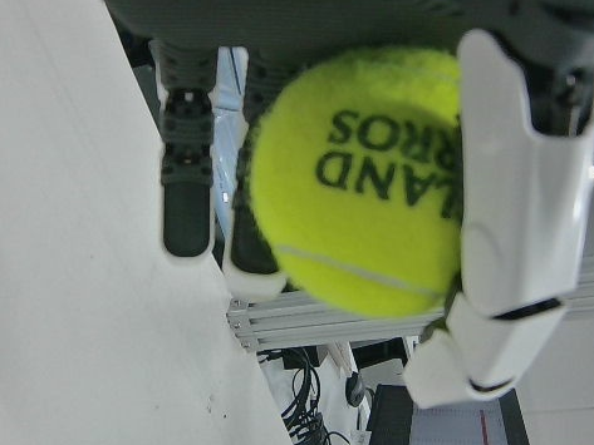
Between the spot at (222, 40) and the spot at (20, 89), the more distant from the lens is the spot at (20, 89).
Seen from the camera, the spot at (253, 416) lies at a depth of 71.3 cm.
Out of the spot at (135, 219) and the spot at (132, 25), closest to the camera is the spot at (132, 25).
The estimated distance from the spot at (20, 89) to the spot at (135, 219) is 15.7 cm.
The camera is separated from the spot at (30, 49) by 42.0 cm.
Looking through the camera, the spot at (528, 84) is about 7.8 cm away.
The spot at (132, 25) and the spot at (528, 84) sit about 6.3 cm from each other.
